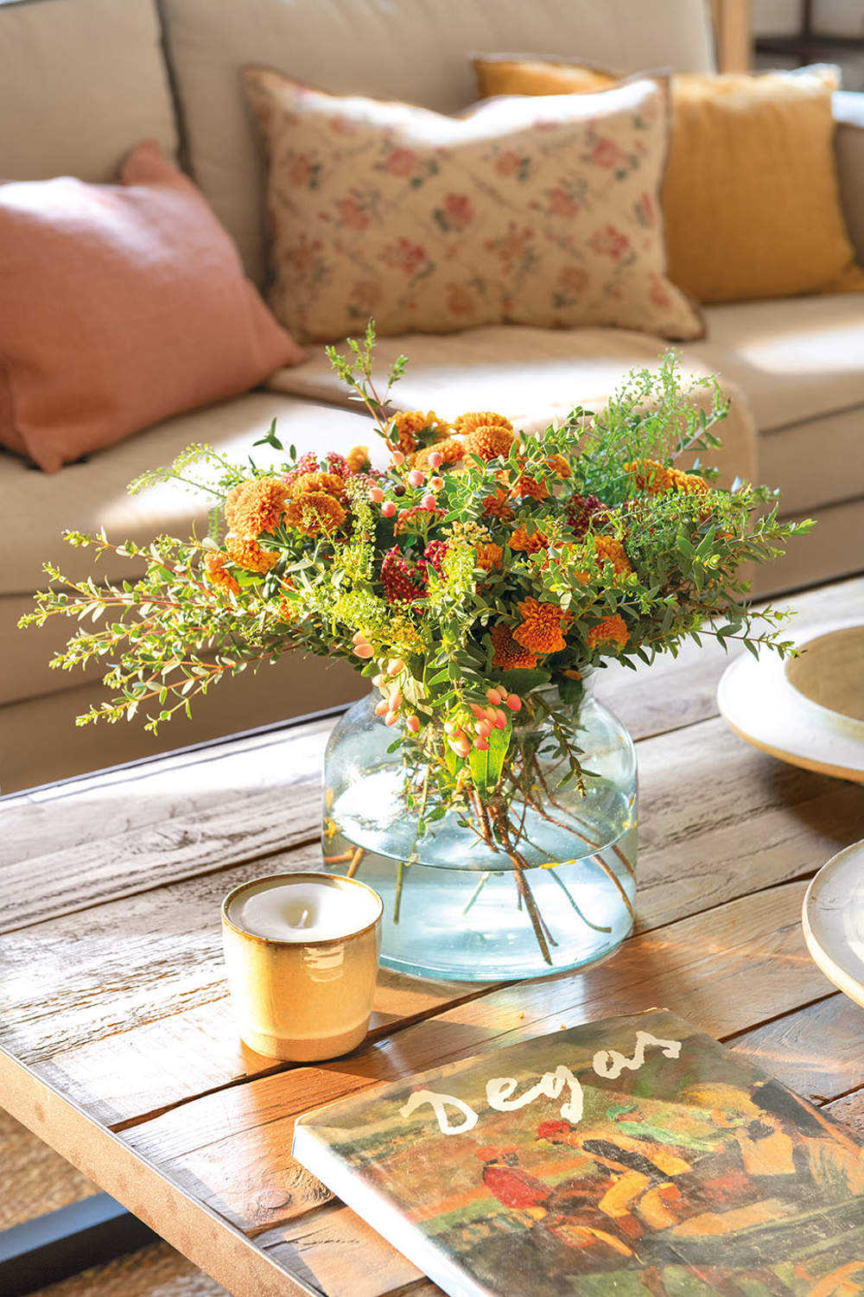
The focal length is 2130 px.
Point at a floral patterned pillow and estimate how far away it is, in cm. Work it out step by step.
Position in the image: (467, 212)
Opposite edges: (269, 201), (662, 225)
Size in pixels = sqrt((662 - 269)^2 + (225 - 201)^2) = 394 px
True size: about 49.9 cm
Depth = focal length * true size / size in pixels = 2130 * 49.9 / 394 = 269.8 cm
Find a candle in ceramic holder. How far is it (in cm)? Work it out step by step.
Position in the image: (302, 963)
Opposite edges: (301, 874), (302, 1061)
Size in pixels = sqrt((302 - 301)^2 + (1061 - 874)^2) = 187 px
True size: about 10.3 cm
Depth = focal length * true size / size in pixels = 2130 * 10.3 / 187 = 117.3 cm
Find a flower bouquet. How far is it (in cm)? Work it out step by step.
Position in the image: (458, 644)
Opposite edges: (30, 618), (783, 650)
Size in pixels = sqrt((783 - 30)^2 + (650 - 618)^2) = 754 px
True size: about 43.6 cm
Depth = focal length * true size / size in pixels = 2130 * 43.6 / 754 = 123.2 cm
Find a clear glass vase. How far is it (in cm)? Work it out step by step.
Position in the image: (486, 872)
Opposite edges: (323, 836), (634, 861)
Size in pixels = sqrt((634 - 323)^2 + (861 - 836)^2) = 312 px
True size: about 18.6 cm
Depth = focal length * true size / size in pixels = 2130 * 18.6 / 312 = 127.0 cm
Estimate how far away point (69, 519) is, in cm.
205.4
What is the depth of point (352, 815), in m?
1.289
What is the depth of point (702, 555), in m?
1.173
